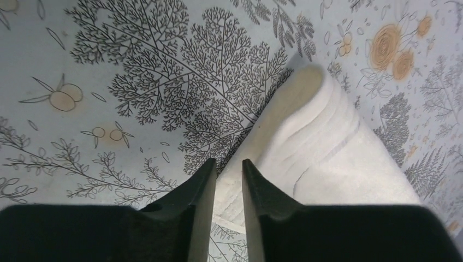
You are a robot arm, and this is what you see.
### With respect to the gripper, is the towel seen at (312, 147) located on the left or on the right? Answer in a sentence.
With the gripper as reference, the towel seen at (312, 147) sits to the right.

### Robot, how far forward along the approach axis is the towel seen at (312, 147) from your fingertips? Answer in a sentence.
For the fingertips to be even with the towel seen at (312, 147), the arm must advance 3.5 cm.

